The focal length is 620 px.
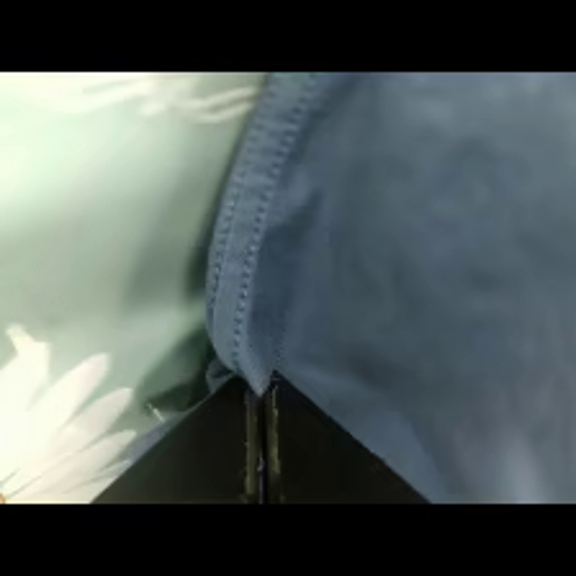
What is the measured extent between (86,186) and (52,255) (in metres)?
0.018

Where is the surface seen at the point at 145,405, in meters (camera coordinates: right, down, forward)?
(-0.039, 0.034, 0.194)

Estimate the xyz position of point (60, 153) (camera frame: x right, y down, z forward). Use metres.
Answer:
(-0.043, -0.030, 0.127)

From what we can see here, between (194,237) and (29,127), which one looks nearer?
(29,127)

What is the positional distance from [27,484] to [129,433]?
0.034 m

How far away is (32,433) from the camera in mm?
169

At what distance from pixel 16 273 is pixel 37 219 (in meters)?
0.014

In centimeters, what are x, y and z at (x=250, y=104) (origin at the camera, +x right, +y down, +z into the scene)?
(-0.5, -4.9, 15.7)

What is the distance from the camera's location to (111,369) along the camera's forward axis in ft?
0.574

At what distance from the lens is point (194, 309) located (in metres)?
0.187

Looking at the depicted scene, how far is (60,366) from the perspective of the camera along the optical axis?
0.163 metres

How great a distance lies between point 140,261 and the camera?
0.531ft

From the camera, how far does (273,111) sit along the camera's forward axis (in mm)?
160

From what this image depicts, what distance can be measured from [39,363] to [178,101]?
7.4 cm

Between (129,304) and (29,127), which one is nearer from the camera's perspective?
(29,127)

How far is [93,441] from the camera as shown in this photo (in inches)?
7.30

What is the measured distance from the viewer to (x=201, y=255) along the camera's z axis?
0.176 m

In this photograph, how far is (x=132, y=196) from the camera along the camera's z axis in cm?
14.8

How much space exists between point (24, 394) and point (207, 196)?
0.230 ft

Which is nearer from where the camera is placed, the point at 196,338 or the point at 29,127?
the point at 29,127

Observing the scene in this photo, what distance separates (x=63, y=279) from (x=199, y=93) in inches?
2.14
